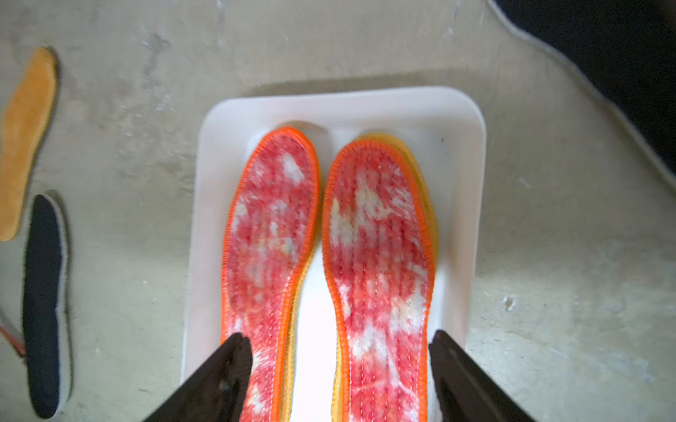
Of the two, pixel (493, 394) and pixel (548, 401), the farther is pixel (548, 401).
The distance between the lens and pixel (599, 217) is 0.14 meters.
Pixel (527, 147) appears at a camera distance of 0.15 meters.
The range from the camera to pixel (554, 91) is 0.15 meters.
The estimated depth of pixel (602, 285) from the camera is 0.14 meters.
The real-world distance between pixel (284, 103) and pixel (493, 394) is approximately 0.17 meters.
